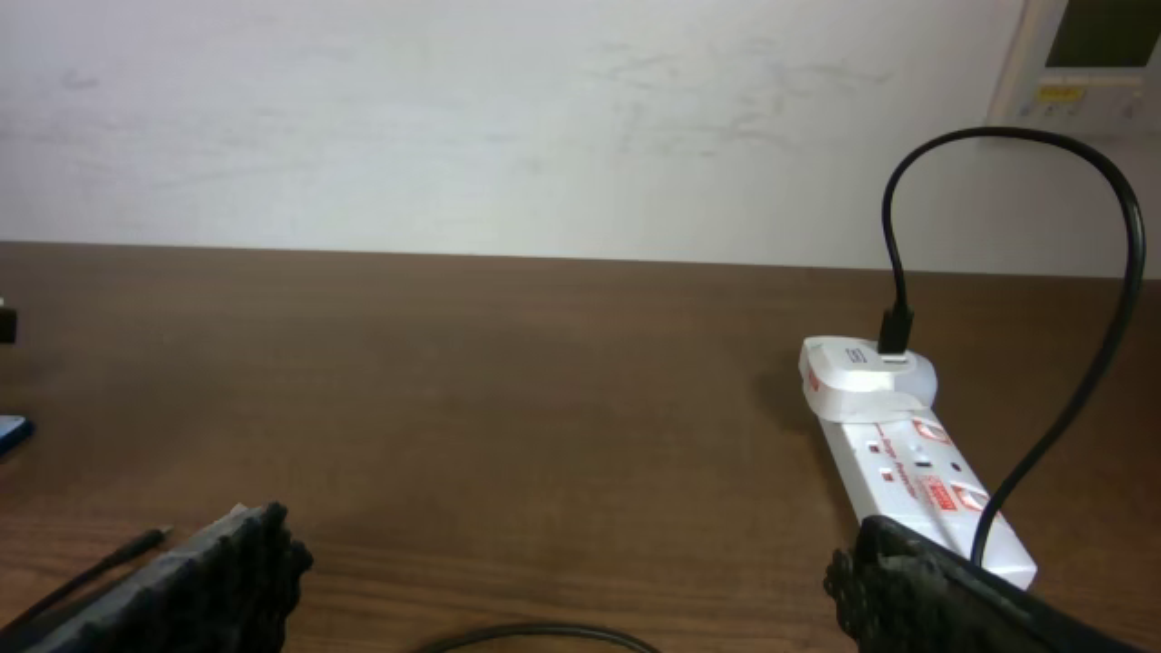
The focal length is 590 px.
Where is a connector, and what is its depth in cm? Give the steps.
Pixel: (897, 316)
Edges: (889, 356), (901, 304)
Size in pixels = √((901 − 889)² + (356 − 304)²) = 53 px
Physical size ≈ 3.3 cm
Distance from the camera = focal length × physical size / size in pixels = 590 × 3.3 / 53 = 36.7 cm
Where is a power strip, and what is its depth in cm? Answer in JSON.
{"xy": [913, 483], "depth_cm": 30.8}
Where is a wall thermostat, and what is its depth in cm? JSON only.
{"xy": [1078, 87], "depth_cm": 49.0}
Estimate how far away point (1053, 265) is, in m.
0.587
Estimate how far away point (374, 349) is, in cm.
47.4
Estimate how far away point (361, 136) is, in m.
0.585
